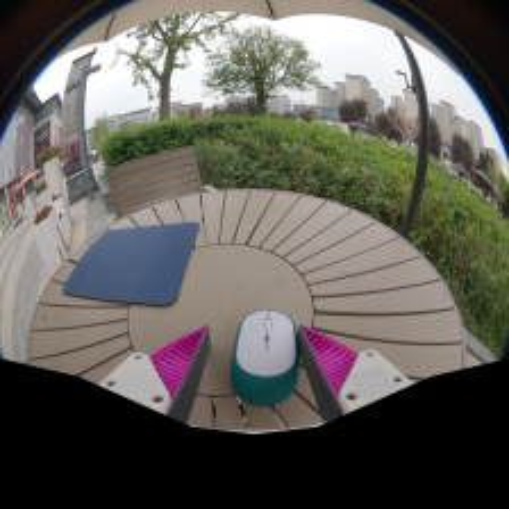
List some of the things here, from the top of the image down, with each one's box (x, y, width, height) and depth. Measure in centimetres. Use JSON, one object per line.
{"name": "brown wooden chair", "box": [107, 145, 95, 73], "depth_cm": 79.7}
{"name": "dark blue mouse pad", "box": [64, 223, 136, 84], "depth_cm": 28.6}

